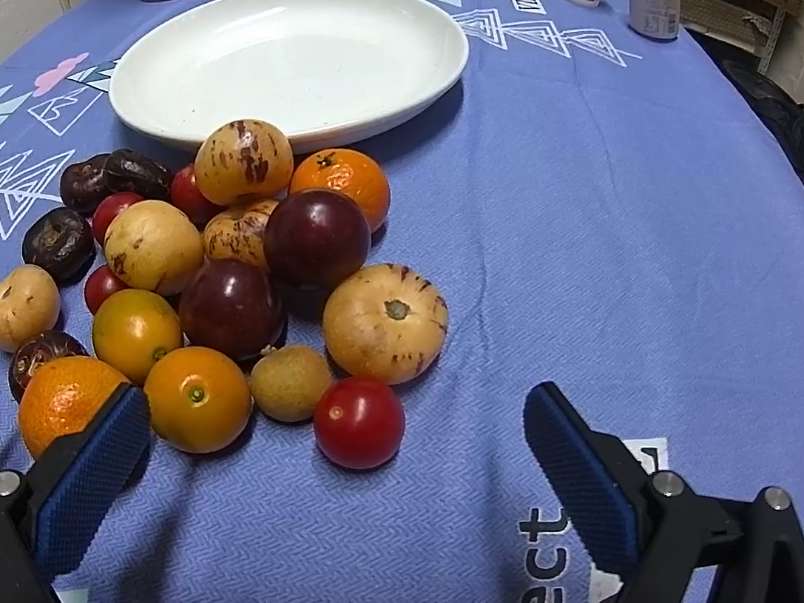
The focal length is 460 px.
Measured across, the small red tomato near (360,413) comes to 1.1 inches.
Of the white oval plate and the small red tomato near (360,413), the one sitting further away is the white oval plate.
